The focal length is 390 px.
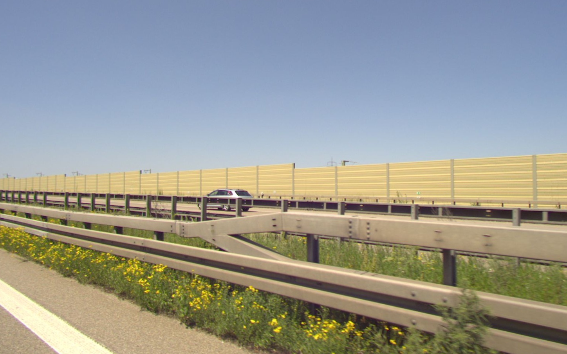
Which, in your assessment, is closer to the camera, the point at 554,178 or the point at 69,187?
the point at 554,178

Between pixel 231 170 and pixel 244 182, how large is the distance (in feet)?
8.01

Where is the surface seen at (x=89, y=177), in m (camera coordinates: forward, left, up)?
(69.64, 33.59, -0.04)

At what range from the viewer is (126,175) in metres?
60.5

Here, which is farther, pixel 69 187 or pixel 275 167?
pixel 69 187

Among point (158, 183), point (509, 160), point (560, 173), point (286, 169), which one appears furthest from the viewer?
point (158, 183)

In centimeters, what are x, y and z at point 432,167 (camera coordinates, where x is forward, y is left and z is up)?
(2750, -1069, 66)

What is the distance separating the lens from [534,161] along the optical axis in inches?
906

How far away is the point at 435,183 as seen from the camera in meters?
27.3

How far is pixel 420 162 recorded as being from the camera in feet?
92.4

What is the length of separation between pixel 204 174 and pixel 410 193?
2606 cm

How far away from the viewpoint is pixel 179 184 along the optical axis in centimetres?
5032

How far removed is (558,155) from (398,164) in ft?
33.7

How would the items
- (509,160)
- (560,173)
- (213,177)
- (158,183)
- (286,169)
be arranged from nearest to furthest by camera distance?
(560,173)
(509,160)
(286,169)
(213,177)
(158,183)

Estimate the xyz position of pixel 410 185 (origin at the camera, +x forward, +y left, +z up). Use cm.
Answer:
(2864, -945, -65)

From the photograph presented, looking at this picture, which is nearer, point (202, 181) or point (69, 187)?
point (202, 181)

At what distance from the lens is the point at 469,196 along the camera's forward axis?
2569 centimetres

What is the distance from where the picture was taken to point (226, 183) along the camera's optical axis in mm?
43764

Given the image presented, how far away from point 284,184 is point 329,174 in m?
5.45

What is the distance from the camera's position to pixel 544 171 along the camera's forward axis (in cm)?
2269

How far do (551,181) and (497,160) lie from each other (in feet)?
10.5

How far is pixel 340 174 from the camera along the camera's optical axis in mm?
33183

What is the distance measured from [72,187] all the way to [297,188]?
186 feet
